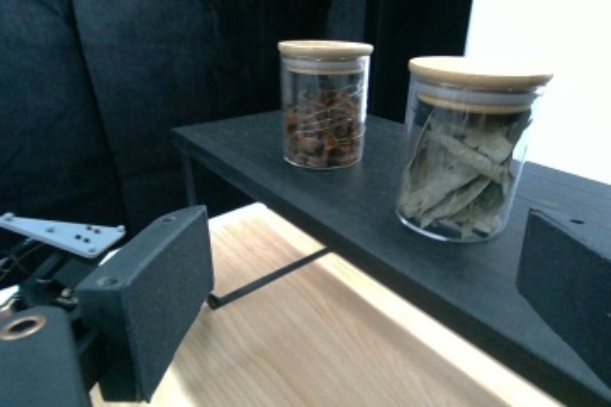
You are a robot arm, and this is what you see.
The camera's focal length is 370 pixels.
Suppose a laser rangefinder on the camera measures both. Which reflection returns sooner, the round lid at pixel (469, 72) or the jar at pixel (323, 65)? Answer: The round lid
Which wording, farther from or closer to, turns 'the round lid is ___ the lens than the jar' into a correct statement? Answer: Closer to
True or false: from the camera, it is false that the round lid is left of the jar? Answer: True
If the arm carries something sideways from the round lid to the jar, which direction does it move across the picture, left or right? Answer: Left
